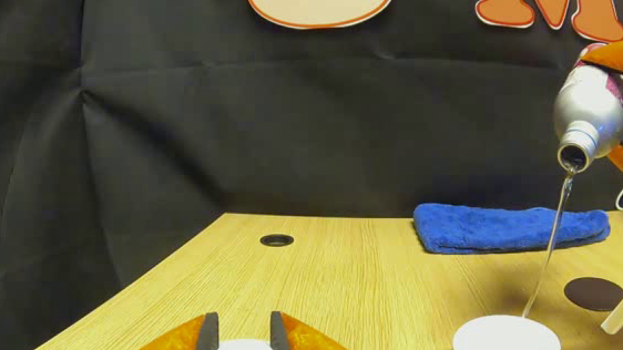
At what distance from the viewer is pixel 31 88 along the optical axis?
430 mm

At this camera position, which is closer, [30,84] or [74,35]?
[30,84]

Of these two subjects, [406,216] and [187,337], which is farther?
[406,216]

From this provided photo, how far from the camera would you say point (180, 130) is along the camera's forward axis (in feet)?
2.108

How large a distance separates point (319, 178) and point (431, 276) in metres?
0.320

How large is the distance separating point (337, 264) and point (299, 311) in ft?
0.498

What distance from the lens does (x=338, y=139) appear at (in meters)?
0.663

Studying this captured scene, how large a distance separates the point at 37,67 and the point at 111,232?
430mm

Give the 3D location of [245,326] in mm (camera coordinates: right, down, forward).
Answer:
(-62, 178, 332)

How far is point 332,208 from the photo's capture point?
717 mm

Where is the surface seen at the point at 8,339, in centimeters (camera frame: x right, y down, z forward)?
(-47.2, 31.7, 35.7)

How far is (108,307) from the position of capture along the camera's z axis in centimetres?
32.2

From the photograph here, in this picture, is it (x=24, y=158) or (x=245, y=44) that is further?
(x=245, y=44)

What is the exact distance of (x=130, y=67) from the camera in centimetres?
58.9

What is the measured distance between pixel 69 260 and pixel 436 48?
812 mm

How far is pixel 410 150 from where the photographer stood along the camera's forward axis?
64.8 cm

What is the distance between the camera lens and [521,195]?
633mm

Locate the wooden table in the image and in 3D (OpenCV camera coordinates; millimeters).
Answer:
[348,287], at (52, 163, 437)
